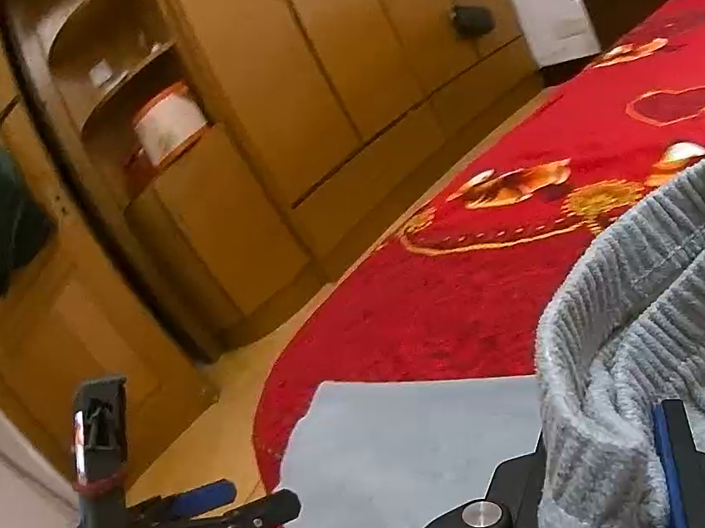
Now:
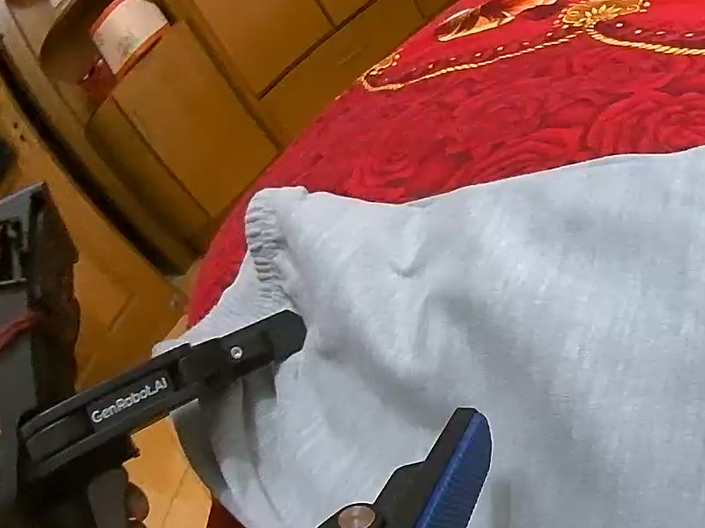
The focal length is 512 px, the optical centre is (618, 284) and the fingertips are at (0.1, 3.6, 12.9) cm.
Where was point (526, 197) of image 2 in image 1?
[538, 399]
